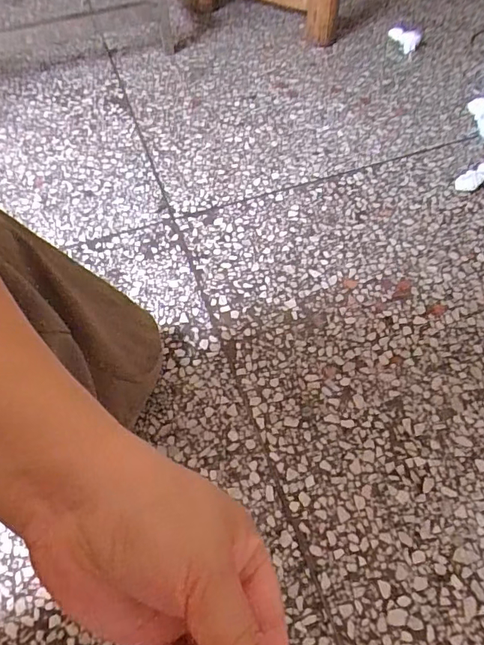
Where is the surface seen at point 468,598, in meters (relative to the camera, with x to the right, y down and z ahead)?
(0.256, 0.313, 0.543)

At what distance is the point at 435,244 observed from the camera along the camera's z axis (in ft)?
2.739

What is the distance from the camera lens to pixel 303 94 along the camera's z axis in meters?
1.084

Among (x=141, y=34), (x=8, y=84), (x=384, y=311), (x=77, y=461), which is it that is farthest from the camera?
(x=141, y=34)

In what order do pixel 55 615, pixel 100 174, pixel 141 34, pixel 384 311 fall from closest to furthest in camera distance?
pixel 55 615, pixel 384 311, pixel 100 174, pixel 141 34

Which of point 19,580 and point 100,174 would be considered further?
point 100,174

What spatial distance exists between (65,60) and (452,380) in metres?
1.159

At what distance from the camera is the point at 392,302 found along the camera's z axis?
76.5cm

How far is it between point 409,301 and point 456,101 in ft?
1.883

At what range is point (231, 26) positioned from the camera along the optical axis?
50.82 inches

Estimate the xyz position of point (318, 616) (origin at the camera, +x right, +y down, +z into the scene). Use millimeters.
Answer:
(85, 329, 536)

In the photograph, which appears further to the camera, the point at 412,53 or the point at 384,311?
the point at 412,53

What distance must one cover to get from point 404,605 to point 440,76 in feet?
3.597

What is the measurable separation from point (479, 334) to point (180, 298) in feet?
1.525

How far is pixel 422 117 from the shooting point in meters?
1.025

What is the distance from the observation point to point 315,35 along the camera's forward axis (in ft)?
3.922

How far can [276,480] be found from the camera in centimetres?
61.7

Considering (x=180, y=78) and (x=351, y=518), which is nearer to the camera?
(x=351, y=518)

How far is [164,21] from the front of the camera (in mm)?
1217

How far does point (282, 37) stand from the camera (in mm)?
1240

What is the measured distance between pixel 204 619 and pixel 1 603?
1.713ft

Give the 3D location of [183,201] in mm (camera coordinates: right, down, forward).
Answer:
(-110, -227, 900)

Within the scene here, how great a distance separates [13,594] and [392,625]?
43.1 cm
